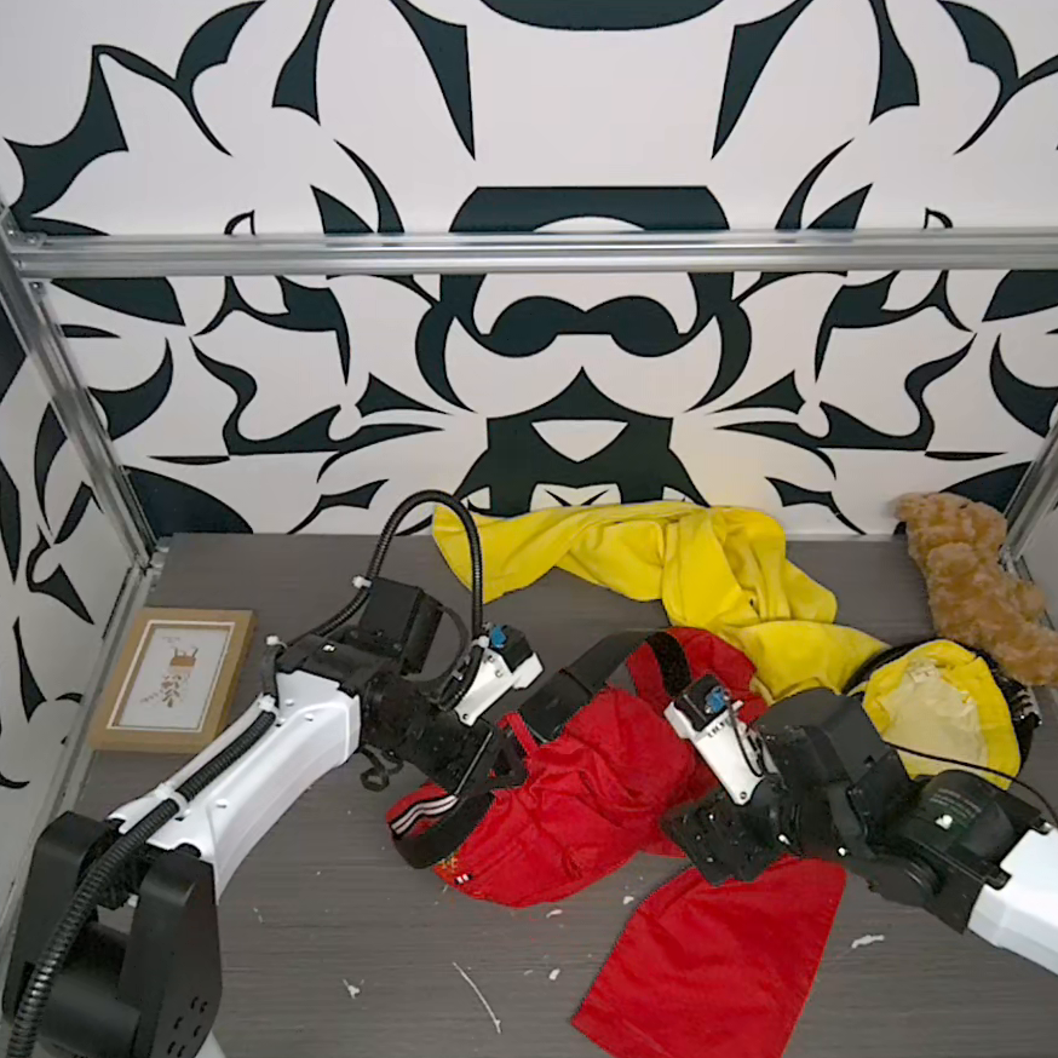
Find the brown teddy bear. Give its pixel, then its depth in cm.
(977, 594), 106.9 cm
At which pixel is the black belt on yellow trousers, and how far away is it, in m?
(1028, 723), 1.020 m
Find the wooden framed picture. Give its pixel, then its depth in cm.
(173, 682), 106.6 cm
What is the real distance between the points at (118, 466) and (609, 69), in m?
0.745
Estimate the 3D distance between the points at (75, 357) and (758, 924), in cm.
96.1
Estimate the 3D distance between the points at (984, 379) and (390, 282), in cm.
69.9
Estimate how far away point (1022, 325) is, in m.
1.031
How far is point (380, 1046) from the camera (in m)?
0.848
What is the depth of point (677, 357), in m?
1.059
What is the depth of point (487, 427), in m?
1.136
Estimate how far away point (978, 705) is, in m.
1.048
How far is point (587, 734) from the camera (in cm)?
87.6
